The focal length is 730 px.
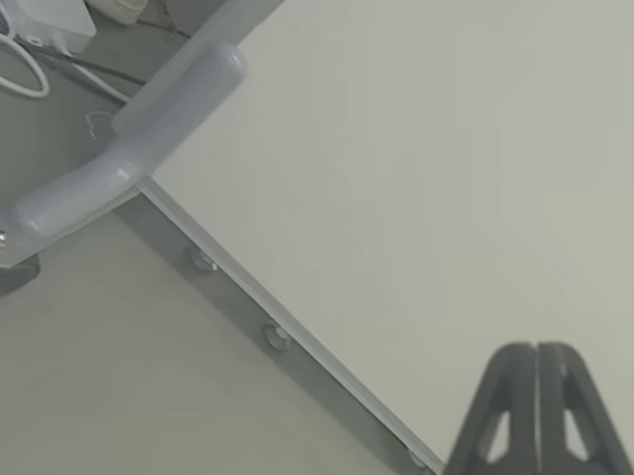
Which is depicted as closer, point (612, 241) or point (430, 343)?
point (612, 241)

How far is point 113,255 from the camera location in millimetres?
867

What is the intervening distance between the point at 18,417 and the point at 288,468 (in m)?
0.273

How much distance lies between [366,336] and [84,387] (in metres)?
0.274

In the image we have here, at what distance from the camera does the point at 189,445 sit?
773 millimetres

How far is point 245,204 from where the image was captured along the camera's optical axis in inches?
32.06

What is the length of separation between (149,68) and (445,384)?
23.02 inches

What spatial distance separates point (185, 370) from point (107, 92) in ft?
1.252

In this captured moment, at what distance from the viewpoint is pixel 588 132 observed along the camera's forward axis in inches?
25.55

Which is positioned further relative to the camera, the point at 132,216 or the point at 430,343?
the point at 132,216

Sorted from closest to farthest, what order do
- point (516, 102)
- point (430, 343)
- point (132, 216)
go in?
point (516, 102), point (430, 343), point (132, 216)

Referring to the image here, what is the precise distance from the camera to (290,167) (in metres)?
0.777

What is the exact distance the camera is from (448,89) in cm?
68.3

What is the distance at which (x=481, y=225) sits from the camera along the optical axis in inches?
28.61

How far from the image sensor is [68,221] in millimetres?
745

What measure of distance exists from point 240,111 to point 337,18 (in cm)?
13.9

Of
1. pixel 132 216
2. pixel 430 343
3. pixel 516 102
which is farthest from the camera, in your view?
pixel 132 216

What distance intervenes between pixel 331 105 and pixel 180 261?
297 millimetres

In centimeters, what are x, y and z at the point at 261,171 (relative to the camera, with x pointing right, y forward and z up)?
(-5.0, 79.0, 6.4)

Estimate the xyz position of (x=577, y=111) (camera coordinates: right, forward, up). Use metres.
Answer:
(0.231, 0.645, 0.118)

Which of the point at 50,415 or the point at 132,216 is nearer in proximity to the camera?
the point at 50,415

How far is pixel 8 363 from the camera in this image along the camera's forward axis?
71.4 centimetres

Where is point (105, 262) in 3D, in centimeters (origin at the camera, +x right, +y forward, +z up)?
(-20.9, 85.3, -2.9)
